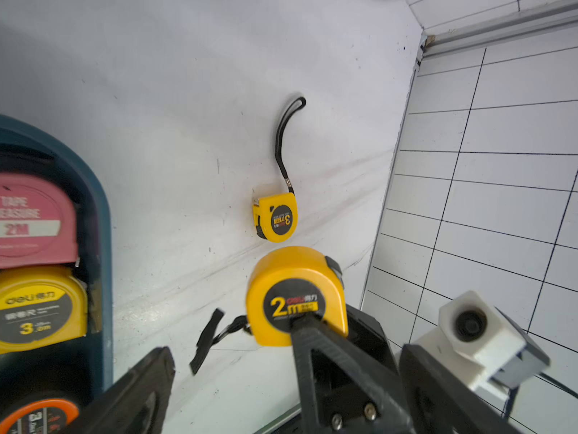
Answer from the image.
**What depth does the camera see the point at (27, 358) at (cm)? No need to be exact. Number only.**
17

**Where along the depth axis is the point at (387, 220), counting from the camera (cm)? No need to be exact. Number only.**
61

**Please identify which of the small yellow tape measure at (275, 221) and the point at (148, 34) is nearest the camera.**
point at (148, 34)

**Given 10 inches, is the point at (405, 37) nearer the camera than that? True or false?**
False.

